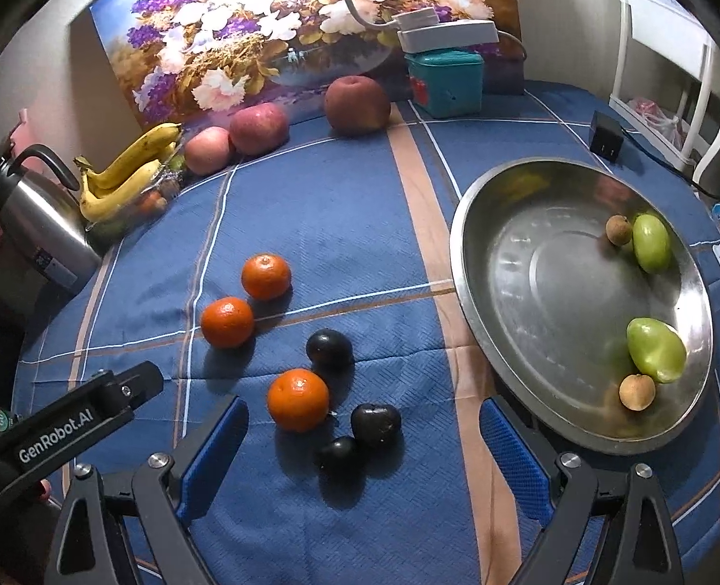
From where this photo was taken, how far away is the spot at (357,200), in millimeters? 257 mm
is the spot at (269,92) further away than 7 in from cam Yes
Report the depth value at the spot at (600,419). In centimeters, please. 12.5 cm
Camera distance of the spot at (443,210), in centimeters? 23.2 cm
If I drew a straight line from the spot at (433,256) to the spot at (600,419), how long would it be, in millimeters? 162 mm
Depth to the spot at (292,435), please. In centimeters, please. 16.7 cm
